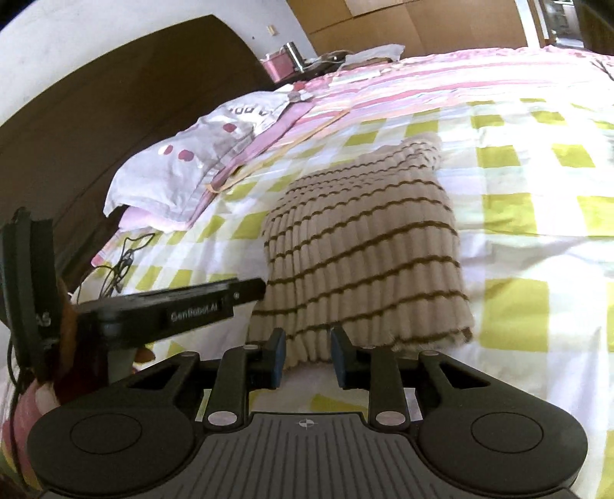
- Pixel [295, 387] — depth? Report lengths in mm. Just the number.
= 217
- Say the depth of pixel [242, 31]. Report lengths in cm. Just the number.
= 128.4
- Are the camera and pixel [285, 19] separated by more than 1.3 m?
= yes
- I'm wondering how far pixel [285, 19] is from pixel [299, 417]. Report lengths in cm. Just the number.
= 247.0
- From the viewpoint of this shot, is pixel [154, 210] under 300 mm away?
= no
